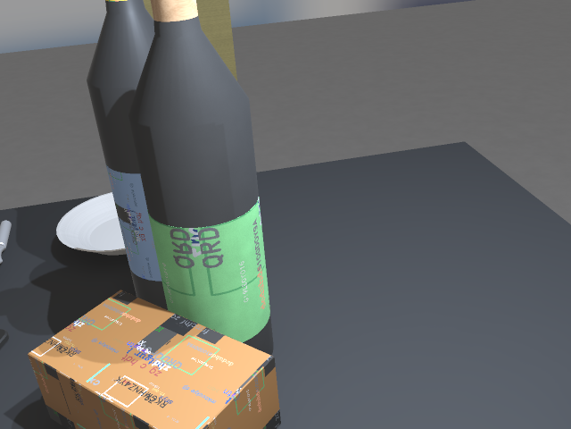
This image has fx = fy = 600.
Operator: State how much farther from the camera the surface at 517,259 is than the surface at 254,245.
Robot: About 173 millimeters.
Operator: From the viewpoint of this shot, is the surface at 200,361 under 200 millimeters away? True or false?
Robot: False.
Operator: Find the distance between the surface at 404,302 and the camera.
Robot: About 592 millimeters.
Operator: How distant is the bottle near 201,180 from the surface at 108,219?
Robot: About 396 millimeters.
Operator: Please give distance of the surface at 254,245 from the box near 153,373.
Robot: About 121 millimeters.
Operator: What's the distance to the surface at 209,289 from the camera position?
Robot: About 462 millimeters.
